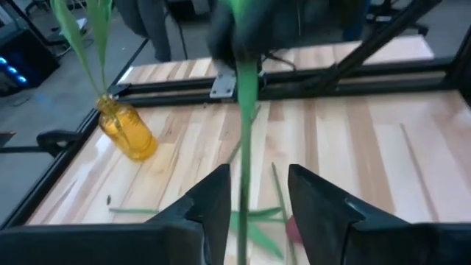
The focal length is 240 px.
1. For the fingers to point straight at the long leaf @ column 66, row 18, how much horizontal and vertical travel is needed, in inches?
Left: 7.4 inches; up: 3.3 inches
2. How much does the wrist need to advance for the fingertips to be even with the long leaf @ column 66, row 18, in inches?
6.8 inches
